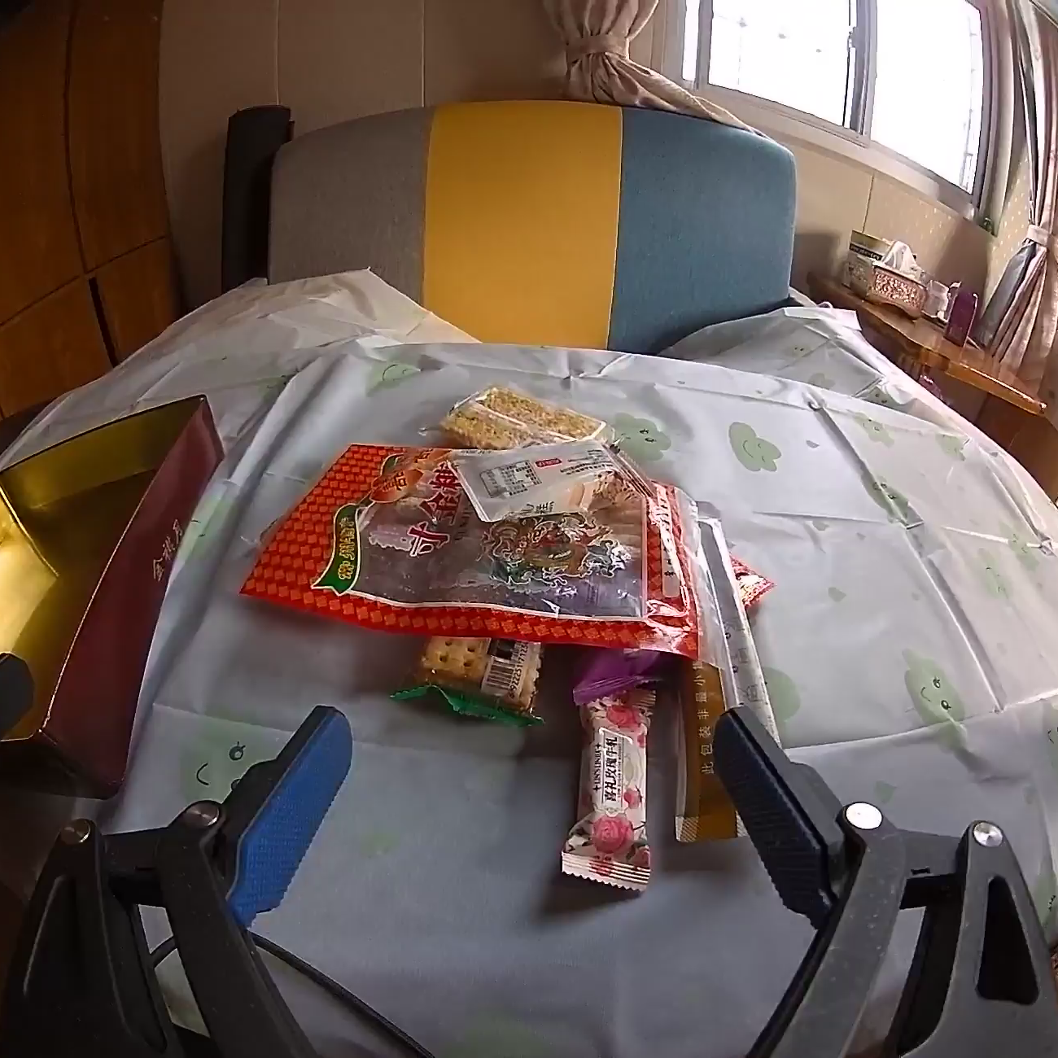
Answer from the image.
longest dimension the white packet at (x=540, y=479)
Approximately 76 mm
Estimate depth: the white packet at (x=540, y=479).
Approximately 233 mm
